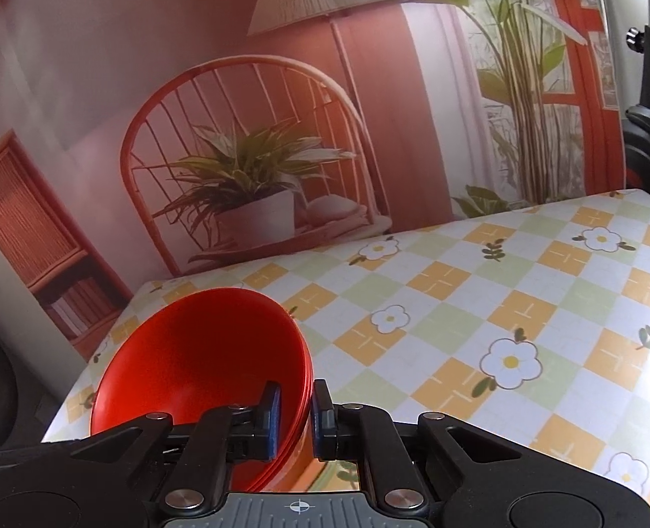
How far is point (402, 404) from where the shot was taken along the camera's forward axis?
0.979 feet

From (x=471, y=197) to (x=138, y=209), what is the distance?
0.585 meters

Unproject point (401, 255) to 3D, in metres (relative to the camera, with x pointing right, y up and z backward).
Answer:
(0.101, 0.012, -0.483)

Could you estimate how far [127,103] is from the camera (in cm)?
48.5

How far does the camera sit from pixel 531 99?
518 millimetres

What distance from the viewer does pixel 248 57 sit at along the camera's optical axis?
1.565 ft

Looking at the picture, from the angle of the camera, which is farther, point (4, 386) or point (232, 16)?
point (4, 386)

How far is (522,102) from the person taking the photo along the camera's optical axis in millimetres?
524

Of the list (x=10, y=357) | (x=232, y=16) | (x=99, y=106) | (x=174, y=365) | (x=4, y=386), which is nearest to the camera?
(x=174, y=365)

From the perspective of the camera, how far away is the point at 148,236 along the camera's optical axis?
2.085 feet

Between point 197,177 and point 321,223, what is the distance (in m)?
0.226

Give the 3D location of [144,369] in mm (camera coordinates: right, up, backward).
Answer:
(-90, -51, -165)

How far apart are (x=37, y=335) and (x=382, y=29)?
1414mm

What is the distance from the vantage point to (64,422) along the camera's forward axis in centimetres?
39.4

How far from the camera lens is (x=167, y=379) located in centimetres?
17.1

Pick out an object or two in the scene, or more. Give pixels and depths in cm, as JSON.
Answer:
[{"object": "bowls", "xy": [200, 361], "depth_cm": 17.7}]

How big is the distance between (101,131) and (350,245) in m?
0.441

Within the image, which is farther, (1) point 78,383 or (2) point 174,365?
(1) point 78,383
